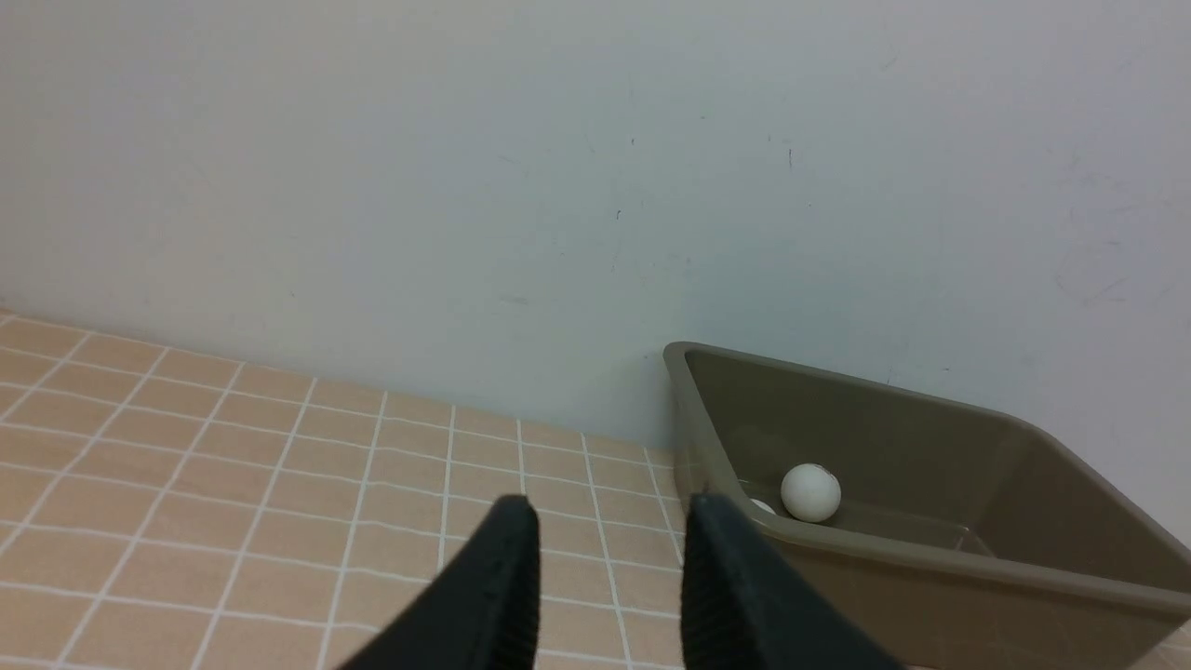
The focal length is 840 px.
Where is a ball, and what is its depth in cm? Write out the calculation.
Position in the image: (808, 482)
Opposite edges: (789, 471), (831, 514)
Size in pixels = sqrt((831 - 789)^2 + (514 - 471)^2) = 60 px
True size ≈ 4.0 cm
Distance = focal length * true size / size in pixels = 840 * 4.0 / 60 = 56.0 cm
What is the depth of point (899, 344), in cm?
62.8
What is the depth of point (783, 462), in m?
0.62
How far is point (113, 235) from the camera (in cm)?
55.0
